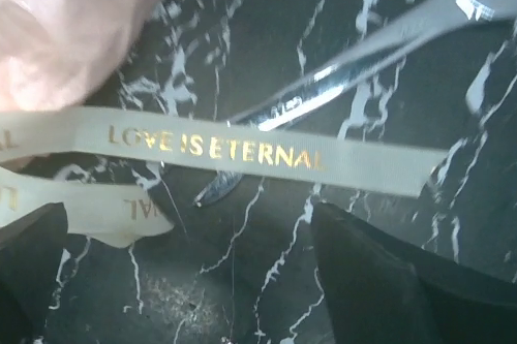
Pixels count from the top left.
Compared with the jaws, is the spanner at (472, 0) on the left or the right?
Right
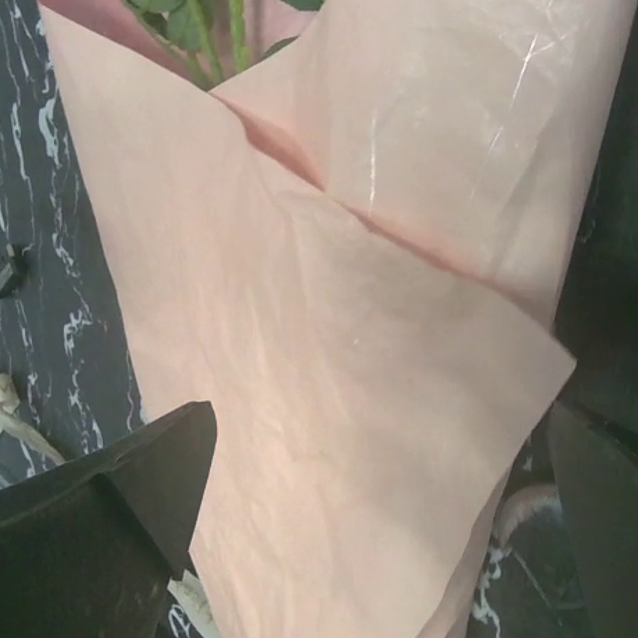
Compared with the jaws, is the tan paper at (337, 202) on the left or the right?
Left
